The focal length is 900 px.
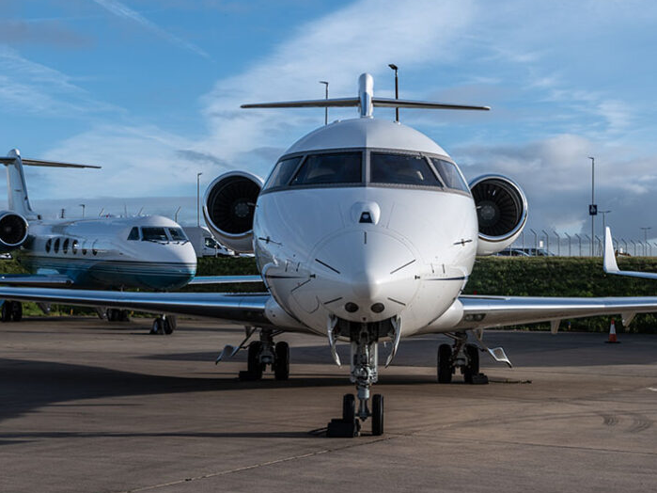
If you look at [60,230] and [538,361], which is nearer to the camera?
[538,361]

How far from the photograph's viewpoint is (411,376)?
14.3 metres

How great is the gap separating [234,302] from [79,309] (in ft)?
90.1

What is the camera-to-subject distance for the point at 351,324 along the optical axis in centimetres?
788

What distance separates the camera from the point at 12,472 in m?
6.29

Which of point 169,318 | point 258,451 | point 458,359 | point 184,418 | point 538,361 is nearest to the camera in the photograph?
point 258,451

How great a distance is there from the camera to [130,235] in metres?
28.5

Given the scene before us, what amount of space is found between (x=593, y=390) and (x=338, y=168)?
17.8 ft

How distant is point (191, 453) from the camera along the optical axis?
7.09 m

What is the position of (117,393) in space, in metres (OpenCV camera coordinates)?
(-2.68, 1.87, 11.45)

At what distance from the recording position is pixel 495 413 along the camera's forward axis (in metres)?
9.54

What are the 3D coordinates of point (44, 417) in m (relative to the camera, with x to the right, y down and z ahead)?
(-2.89, 1.74, 9.22)

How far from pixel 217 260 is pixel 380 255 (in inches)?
1271

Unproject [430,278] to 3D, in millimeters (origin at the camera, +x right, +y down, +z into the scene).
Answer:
(883, 274, 7765)

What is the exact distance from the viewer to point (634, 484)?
5844 millimetres

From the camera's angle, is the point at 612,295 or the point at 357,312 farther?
the point at 612,295

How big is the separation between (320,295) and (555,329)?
628 centimetres

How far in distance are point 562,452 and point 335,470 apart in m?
1.97

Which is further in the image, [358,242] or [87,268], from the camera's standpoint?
[87,268]

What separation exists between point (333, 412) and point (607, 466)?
3696 millimetres

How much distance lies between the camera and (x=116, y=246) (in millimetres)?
28613

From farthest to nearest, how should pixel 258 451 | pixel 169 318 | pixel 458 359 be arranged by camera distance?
pixel 169 318
pixel 458 359
pixel 258 451

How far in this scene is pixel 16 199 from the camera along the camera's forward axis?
36.0 meters
